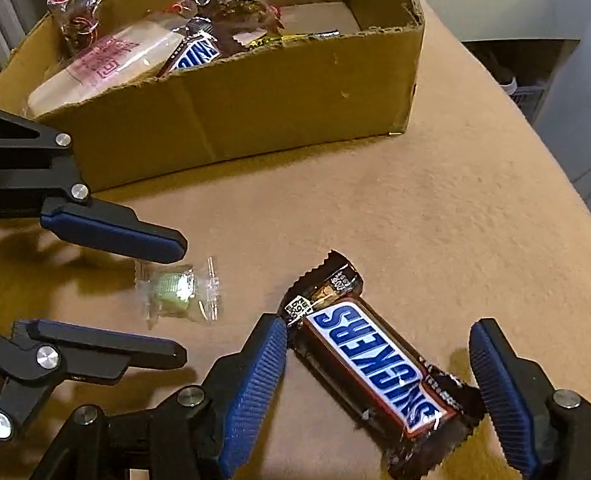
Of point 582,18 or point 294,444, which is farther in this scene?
point 582,18

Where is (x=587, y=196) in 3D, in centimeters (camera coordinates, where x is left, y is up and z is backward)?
(-52.8, 7.8, -53.6)

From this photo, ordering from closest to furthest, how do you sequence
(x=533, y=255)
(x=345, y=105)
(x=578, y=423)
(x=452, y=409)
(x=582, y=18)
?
(x=578, y=423) < (x=452, y=409) < (x=533, y=255) < (x=345, y=105) < (x=582, y=18)

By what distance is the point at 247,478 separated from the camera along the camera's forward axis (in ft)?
0.381

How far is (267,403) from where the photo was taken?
0.332ft

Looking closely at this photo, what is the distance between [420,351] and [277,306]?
0.057 m

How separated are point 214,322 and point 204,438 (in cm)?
7.6

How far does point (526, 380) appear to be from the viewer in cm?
7.3

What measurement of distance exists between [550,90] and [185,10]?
0.676m

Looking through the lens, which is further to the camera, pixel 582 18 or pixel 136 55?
pixel 582 18

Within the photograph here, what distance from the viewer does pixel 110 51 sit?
0.193m

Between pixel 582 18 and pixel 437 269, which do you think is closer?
pixel 437 269

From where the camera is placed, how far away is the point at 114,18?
248 mm

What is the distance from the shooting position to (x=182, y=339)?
145mm

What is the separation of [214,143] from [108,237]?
69 mm

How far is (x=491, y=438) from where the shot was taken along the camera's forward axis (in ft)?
0.355

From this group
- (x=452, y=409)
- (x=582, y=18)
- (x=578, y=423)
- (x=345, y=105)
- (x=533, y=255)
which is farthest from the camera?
(x=582, y=18)

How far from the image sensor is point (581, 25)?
0.409 metres

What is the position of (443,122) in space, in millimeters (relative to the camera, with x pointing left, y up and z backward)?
(-77, 63, -183)

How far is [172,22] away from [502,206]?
0.704 feet

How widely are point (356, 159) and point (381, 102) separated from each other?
0.030 m

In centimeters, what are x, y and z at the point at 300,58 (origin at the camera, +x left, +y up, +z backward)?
(0.0, 7.0, -13.5)

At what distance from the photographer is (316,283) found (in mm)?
136
